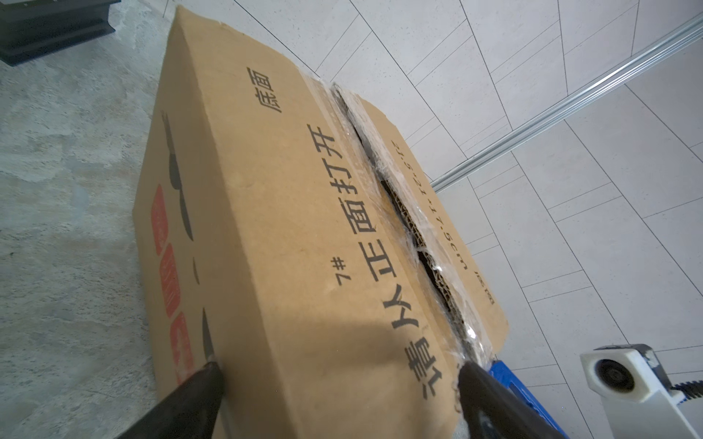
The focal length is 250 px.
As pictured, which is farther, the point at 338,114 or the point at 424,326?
the point at 338,114

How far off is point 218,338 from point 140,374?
0.152 meters

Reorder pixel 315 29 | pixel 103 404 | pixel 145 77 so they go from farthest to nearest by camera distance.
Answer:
1. pixel 315 29
2. pixel 145 77
3. pixel 103 404

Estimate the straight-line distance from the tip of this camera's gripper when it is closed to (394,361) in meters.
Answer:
0.023

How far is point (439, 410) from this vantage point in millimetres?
100

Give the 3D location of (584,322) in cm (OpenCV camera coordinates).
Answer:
(57.1, 19.1, 56.7)

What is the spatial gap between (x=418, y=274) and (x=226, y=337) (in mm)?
100

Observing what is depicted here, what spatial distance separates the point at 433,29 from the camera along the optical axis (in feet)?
1.525

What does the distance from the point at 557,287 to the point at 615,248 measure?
0.457ft

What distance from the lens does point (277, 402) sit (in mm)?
71

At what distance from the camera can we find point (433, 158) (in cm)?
77.9

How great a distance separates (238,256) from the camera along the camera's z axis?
0.275ft

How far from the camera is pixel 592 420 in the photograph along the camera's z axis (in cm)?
52.7

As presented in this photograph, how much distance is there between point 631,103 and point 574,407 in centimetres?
68.0

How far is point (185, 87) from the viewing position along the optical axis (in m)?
0.114

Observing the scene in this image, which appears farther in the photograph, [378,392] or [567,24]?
[567,24]

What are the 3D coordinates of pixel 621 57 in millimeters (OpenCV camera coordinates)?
(656, -386, 570)

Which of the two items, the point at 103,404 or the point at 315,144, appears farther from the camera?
the point at 103,404

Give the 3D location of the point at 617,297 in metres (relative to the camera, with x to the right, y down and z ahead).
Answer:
(0.617, 0.130, 0.540)

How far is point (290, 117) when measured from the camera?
0.133 metres

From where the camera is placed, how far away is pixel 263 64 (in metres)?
0.144

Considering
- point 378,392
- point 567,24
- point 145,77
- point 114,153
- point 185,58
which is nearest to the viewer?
point 378,392

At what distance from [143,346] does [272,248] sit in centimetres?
18.7

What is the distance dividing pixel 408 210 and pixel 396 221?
0.042 feet

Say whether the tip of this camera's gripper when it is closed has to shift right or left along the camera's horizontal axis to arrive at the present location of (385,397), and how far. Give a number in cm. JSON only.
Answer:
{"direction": "right", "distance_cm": 1.7}

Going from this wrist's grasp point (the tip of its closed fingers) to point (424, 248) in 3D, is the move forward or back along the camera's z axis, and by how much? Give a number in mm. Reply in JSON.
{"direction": "forward", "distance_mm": 57}

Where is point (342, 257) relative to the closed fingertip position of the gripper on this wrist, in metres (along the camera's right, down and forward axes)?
(0.001, -0.041, 0.013)
